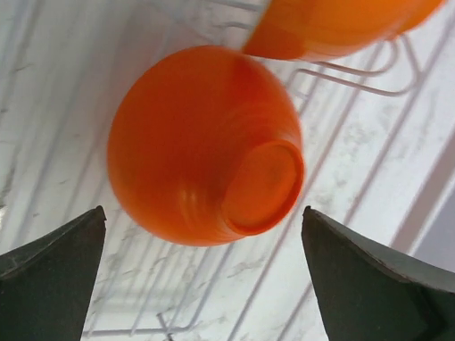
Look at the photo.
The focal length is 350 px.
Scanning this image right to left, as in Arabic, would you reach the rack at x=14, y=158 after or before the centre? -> After
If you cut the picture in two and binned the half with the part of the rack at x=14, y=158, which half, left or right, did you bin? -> Left
